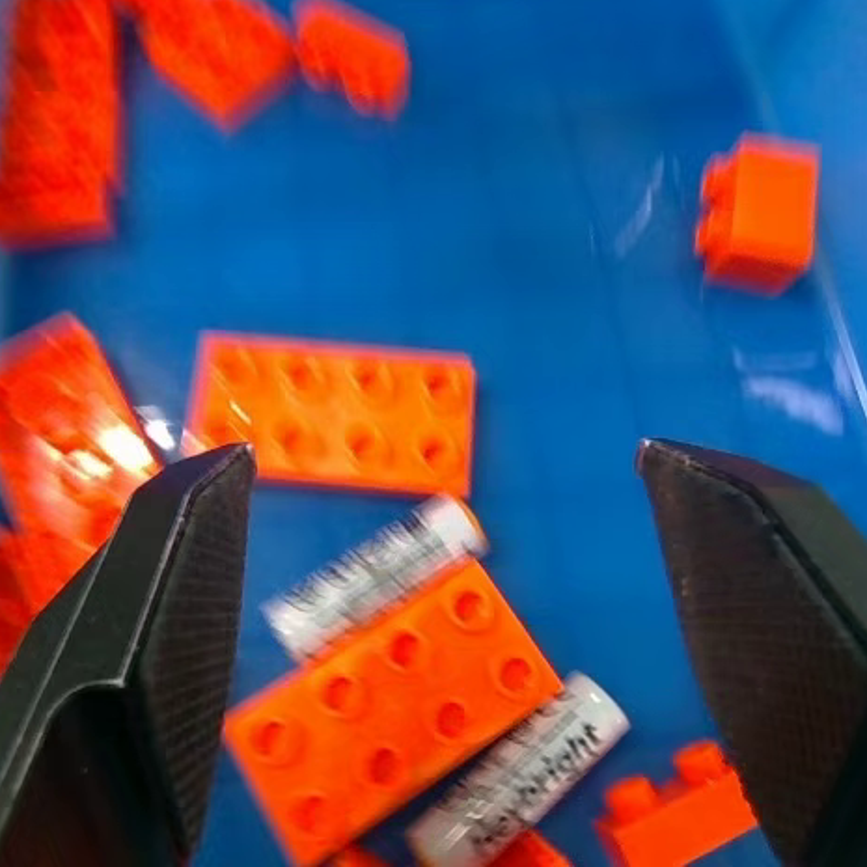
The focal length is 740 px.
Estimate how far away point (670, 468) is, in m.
0.093
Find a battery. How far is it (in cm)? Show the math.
Pixel: (537, 763)
Edge pixels: (489, 751), (545, 811)
Apparent size = √((545 − 489)² + (811 − 751)²) = 82 px
Physical size ≈ 1.4 cm
Distance from the camera = focal length × physical size ÷ apparent size = 740 × 1.4 ÷ 82 = 12.6 cm
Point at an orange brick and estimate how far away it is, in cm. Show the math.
Pixel: (364, 726)
Edge pixels: (255, 799), (519, 623)
Apparent size = √((519 − 255)² + (799 − 623)²) = 317 px
Physical size ≈ 5.7 cm
Distance from the camera = focal length × physical size ÷ apparent size = 740 × 5.7 ÷ 317 = 13.3 cm
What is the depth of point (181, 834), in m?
0.068
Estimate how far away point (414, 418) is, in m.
0.156
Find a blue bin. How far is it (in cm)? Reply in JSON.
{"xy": [508, 224], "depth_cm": 18.1}
